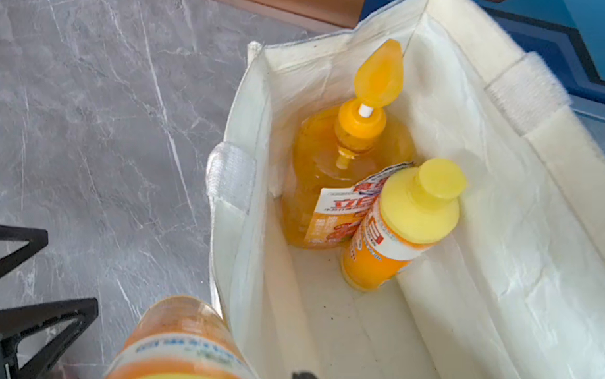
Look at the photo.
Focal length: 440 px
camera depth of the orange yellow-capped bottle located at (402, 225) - 361 millimeters.
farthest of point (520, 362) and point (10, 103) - Point (10, 103).
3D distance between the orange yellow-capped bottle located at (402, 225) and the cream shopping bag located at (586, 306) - 105 millimeters.
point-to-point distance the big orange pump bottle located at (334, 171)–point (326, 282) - 190 millimeters.
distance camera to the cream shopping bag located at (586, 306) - 304 millimeters.
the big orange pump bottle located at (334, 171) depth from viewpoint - 384 millimeters.
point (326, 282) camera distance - 538 millimeters.
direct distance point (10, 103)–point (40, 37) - 123 millimeters.
